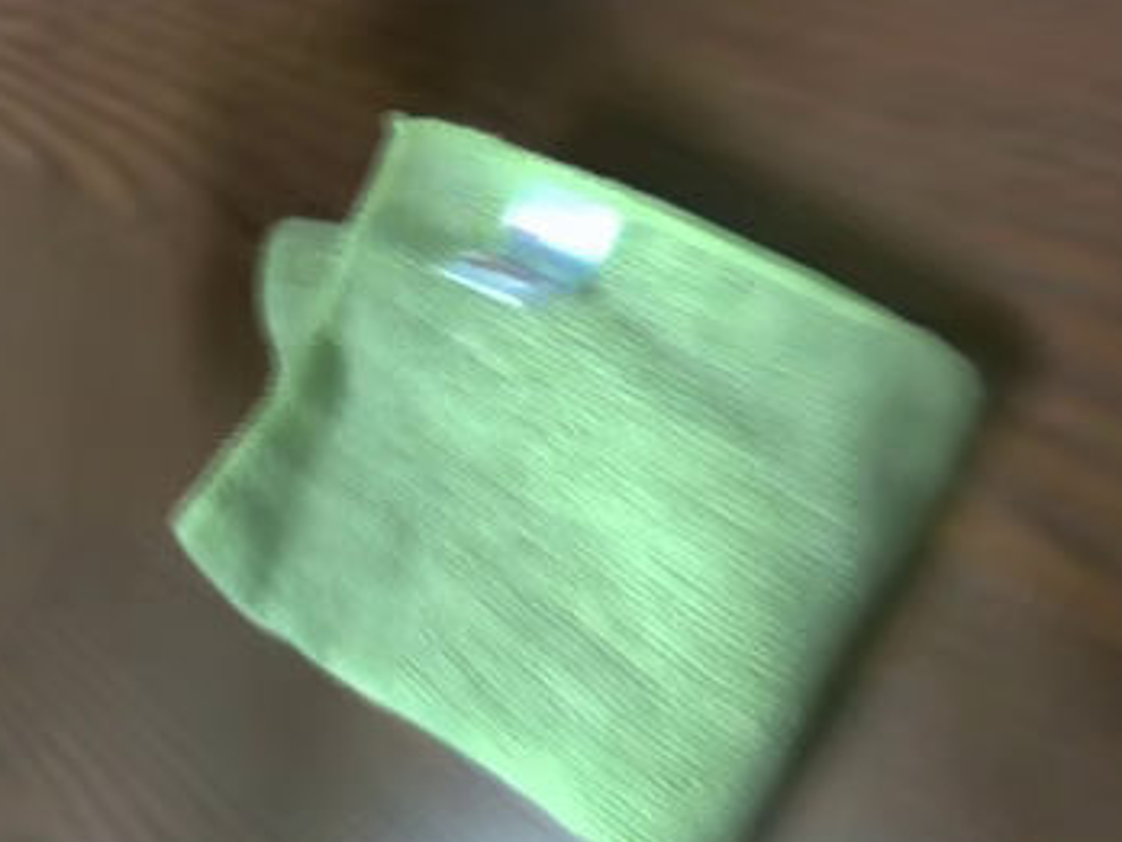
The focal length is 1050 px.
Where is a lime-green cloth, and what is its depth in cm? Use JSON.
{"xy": [562, 504], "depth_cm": 22.0}
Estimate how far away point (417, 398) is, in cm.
23.5
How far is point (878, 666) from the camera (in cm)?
22.2
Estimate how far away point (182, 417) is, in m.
0.332
